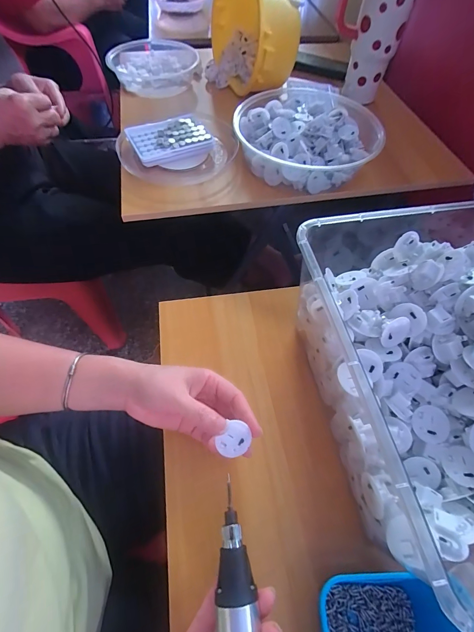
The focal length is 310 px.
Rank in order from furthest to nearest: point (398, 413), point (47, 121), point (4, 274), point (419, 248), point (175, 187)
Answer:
1. point (4, 274)
2. point (47, 121)
3. point (175, 187)
4. point (419, 248)
5. point (398, 413)

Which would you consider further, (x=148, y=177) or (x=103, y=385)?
(x=148, y=177)

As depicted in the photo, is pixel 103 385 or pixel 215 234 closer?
pixel 103 385

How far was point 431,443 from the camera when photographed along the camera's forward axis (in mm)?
286

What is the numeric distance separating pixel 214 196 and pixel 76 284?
579 millimetres

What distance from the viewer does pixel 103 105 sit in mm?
1168

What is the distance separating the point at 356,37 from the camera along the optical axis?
68.6cm

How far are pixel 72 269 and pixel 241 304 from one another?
438mm

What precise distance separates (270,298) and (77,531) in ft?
1.129

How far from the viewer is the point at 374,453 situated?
26.8cm

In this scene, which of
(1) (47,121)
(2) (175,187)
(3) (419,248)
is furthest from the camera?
(1) (47,121)

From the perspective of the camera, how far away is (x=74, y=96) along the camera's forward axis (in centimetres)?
118.1

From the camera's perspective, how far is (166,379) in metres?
0.286

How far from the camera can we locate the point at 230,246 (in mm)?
708

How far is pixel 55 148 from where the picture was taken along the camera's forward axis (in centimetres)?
72.3

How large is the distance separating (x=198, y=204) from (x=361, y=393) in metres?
0.361

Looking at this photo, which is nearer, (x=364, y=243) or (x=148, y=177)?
(x=364, y=243)

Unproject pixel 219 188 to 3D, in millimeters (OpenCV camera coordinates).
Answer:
(-28, -207, 499)

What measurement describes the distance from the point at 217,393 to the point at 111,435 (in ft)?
0.557

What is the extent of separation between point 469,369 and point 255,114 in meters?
0.499

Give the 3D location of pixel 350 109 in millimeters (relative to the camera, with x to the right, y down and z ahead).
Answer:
(216, -393, 584)

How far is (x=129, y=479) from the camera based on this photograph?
0.385 meters

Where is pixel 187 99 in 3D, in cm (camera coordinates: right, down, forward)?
(-11.5, -50.1, 71.0)
